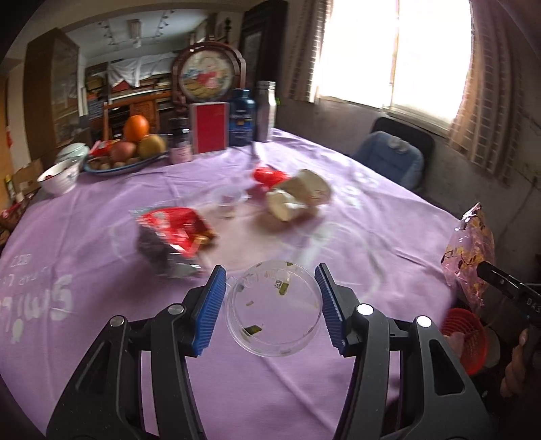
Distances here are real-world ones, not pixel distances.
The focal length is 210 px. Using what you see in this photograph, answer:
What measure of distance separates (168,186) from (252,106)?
372 mm

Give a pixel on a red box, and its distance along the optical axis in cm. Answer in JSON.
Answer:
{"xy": [210, 127], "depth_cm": 52.8}

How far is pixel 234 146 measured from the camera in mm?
617

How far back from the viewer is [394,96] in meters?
0.932

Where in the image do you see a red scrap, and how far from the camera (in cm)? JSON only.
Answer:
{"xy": [267, 176], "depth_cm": 37.2}

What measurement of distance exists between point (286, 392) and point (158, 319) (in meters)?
0.123

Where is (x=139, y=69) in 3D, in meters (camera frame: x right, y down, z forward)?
(-3.030, -3.381, 3.157)

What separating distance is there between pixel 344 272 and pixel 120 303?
0.262 meters

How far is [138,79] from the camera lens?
3286 mm

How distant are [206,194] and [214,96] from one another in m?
0.461

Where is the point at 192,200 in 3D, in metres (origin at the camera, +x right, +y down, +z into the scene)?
(-0.133, -0.027, 0.333)

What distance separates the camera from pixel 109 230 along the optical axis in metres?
0.250

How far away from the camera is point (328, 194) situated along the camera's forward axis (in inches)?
12.49

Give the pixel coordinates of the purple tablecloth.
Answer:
(70, 341)

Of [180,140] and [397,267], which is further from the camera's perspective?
[180,140]

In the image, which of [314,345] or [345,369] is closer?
[345,369]

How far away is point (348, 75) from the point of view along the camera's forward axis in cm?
110.8

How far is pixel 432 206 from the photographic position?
1.210 ft

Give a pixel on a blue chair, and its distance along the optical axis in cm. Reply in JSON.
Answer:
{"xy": [392, 159], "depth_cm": 97.4}

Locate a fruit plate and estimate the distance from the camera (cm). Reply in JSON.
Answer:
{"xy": [125, 152], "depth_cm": 43.3}

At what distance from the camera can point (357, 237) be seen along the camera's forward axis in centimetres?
29.3

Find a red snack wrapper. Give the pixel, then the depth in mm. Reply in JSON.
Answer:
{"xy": [176, 234], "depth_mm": 208}

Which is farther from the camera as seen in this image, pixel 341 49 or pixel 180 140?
pixel 341 49
